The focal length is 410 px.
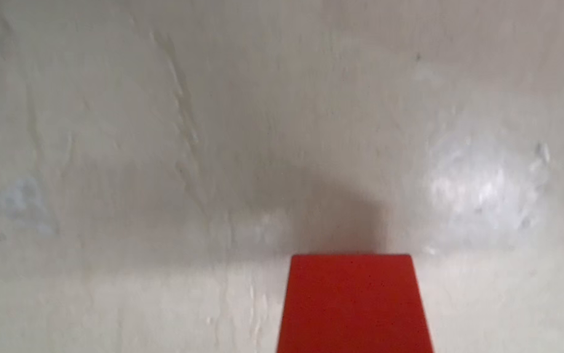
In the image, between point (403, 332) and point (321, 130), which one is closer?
point (403, 332)

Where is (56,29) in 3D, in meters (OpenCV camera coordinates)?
(-0.053, -0.033, 0.110)

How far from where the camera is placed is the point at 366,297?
3.73 inches

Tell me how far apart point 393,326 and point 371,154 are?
0.041 meters

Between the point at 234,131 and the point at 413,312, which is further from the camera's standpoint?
the point at 234,131

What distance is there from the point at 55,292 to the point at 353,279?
0.092 metres

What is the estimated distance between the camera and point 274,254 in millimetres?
123

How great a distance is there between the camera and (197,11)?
102 millimetres

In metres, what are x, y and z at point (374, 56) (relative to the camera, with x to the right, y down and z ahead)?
(0.023, -0.028, 0.098)

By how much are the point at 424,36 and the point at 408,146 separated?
0.088ft

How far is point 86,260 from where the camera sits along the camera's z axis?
13.4cm

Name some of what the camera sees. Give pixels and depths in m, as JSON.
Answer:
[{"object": "red brick", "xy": [355, 326], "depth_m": 0.088}]

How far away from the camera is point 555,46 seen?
3.53 inches

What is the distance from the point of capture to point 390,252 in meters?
0.117

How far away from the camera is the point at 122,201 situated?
0.409ft

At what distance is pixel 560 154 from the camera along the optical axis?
9.9 cm

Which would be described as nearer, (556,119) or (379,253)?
(556,119)

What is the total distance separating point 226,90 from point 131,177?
0.116 feet
